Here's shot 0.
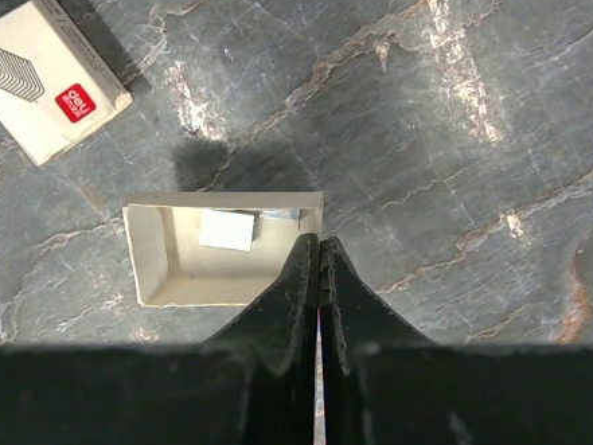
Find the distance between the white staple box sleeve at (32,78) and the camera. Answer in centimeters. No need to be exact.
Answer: 14 centimetres
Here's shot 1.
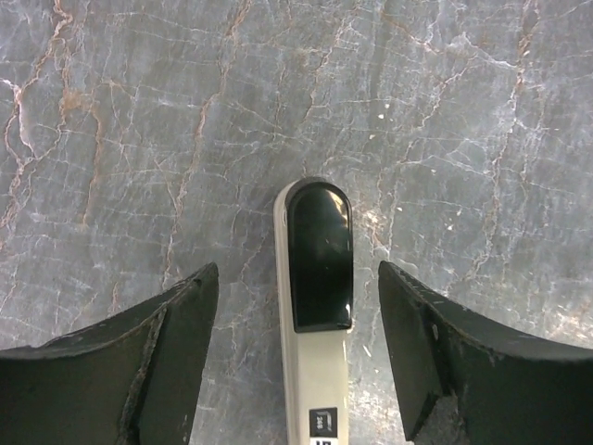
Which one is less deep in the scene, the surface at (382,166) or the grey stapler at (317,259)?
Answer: The grey stapler at (317,259)
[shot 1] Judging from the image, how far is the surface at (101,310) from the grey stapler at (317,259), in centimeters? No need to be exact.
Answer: 13 centimetres
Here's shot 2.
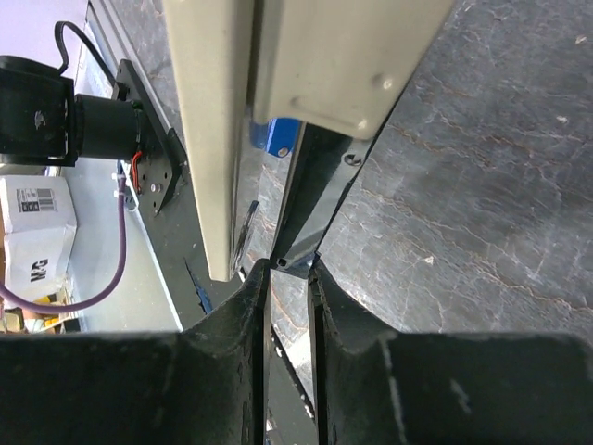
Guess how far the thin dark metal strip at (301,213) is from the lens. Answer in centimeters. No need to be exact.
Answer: 11 centimetres
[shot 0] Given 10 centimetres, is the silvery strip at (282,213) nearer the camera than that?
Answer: No
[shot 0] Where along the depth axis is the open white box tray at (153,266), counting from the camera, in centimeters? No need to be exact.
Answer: 15 centimetres
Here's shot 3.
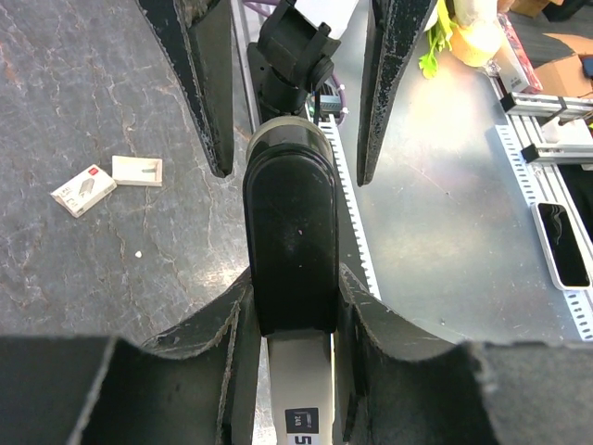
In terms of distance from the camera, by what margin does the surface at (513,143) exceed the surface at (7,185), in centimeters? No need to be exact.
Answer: 31 centimetres
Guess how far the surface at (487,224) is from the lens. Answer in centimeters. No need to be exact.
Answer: 58 centimetres
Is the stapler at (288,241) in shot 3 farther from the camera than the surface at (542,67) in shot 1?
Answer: No
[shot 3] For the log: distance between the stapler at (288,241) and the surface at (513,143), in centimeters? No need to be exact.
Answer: 72 centimetres
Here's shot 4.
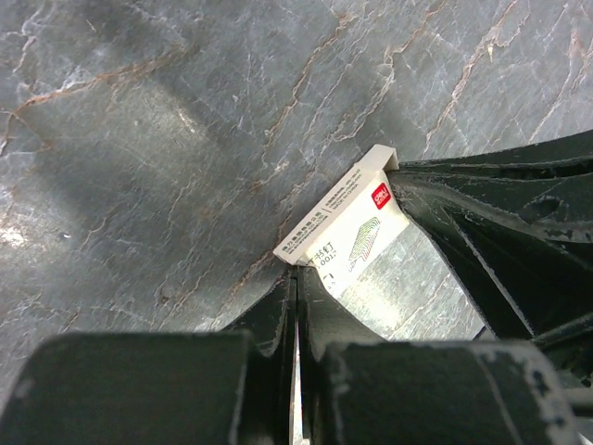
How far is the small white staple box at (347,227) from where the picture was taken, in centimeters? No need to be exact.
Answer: 14 centimetres
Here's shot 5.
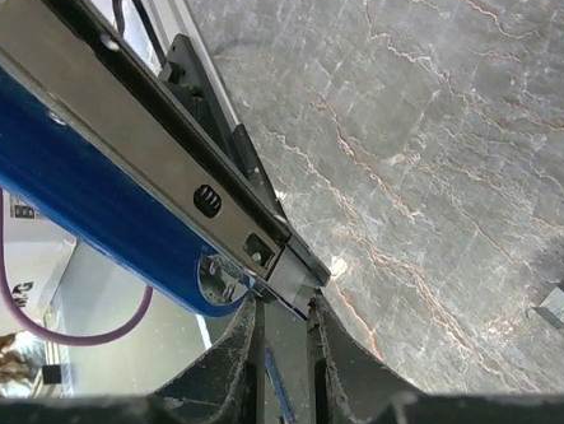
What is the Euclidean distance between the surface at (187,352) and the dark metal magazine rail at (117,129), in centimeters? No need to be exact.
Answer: 33 centimetres
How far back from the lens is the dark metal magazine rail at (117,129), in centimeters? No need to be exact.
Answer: 10 centimetres
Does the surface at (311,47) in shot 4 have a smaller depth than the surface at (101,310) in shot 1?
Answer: Yes
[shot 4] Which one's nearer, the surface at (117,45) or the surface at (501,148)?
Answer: The surface at (117,45)
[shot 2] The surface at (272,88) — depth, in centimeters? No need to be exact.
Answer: 7 centimetres
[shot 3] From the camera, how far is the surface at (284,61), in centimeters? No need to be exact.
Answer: 41 centimetres
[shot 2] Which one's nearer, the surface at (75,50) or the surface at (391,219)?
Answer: The surface at (391,219)
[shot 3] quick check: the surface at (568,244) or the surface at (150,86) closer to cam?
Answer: The surface at (150,86)
